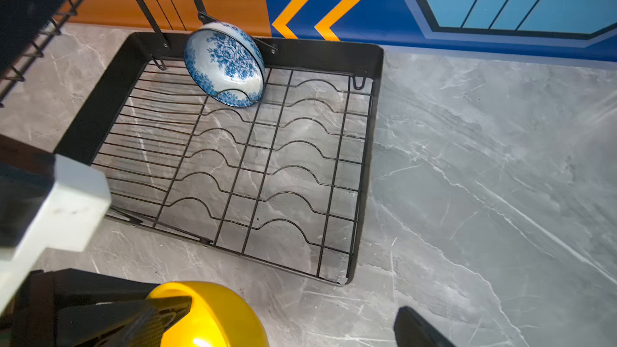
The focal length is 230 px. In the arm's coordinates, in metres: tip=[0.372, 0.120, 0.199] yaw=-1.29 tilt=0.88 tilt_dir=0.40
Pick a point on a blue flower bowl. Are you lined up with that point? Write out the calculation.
Blue flower bowl: pixel (225, 62)
Going straight down, the gripper lands at: (302, 301)
Gap right in the image ≈ -0.104 m
Gap up in the image ≈ 0.318 m
Image right, in the arm's axes = (cos(yaw), sin(yaw)) = (cos(-1.29), sin(-1.29)) = (0.277, -0.961)
Image up, in the arm's axes = (-sin(yaw), cos(yaw)) = (0.961, 0.277)
Move = gap right × image right + gap up × image up = -0.104 × (0.277, -0.961) + 0.318 × (0.961, 0.277) = (0.277, 0.188) m
Goal = tip + move = (0.372, 0.120) + (0.277, 0.188) = (0.649, 0.308) m
Length of the move = √(0.277² + 0.188²) = 0.335 m
Lined up (within 0.02 m)? 0.335 ≥ 0.02, so no
